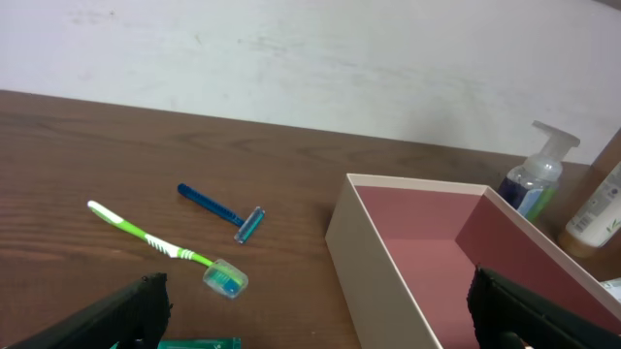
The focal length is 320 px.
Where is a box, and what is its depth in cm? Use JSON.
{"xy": [417, 229], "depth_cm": 40.9}
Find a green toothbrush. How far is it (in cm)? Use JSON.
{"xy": [225, 279], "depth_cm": 28.7}
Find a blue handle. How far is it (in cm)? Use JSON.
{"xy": [184, 189], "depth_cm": 38.1}
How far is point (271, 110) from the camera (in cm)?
60.8
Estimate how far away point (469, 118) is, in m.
0.71
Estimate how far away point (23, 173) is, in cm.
35.7
